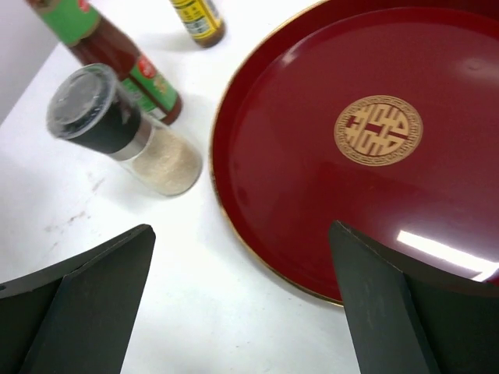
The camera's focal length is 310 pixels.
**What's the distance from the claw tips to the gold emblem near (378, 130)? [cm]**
approx. 17.8 cm

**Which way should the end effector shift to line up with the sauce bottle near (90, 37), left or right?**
left

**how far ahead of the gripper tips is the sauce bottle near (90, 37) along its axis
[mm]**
approx. 184 mm

